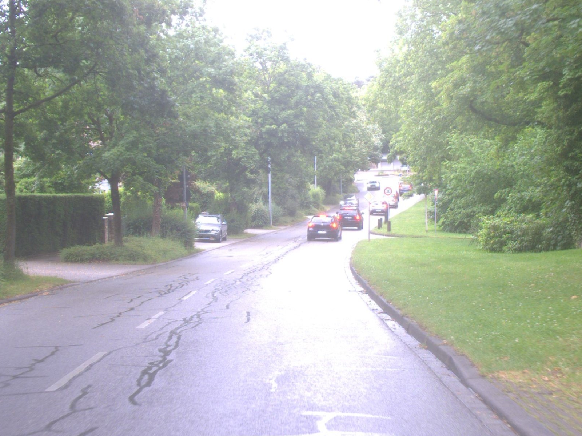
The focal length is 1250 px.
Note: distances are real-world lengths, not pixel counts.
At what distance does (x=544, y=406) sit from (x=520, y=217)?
121ft

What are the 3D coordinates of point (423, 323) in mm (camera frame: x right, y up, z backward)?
(1705, -1347, -16026)

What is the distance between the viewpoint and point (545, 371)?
1106 centimetres

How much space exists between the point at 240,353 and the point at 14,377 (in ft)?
8.84

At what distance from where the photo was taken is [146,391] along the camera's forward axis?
10.5 m

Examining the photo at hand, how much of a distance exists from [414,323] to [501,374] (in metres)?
5.82

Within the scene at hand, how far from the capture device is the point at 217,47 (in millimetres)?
43422

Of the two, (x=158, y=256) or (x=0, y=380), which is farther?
(x=158, y=256)

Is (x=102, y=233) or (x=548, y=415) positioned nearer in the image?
(x=548, y=415)

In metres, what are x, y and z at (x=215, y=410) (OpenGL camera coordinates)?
(-0.58, -1.47, -9.57)

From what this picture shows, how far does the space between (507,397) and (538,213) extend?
36424mm

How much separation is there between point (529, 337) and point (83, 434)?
5.68 m

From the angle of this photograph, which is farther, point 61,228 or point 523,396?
point 61,228

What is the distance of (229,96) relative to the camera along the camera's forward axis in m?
44.7

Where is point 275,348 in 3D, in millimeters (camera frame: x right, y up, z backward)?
(-176, -1451, -13883)

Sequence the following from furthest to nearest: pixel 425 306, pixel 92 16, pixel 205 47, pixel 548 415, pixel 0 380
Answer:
pixel 205 47, pixel 92 16, pixel 425 306, pixel 0 380, pixel 548 415

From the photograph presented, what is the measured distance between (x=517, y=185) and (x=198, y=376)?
1540 inches

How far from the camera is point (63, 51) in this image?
1223 inches

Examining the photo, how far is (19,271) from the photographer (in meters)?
30.6

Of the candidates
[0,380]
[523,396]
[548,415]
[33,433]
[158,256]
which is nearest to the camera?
[33,433]

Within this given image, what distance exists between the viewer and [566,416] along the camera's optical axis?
29.9 ft

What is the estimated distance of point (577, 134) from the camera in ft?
122

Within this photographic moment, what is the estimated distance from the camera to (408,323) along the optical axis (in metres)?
17.4
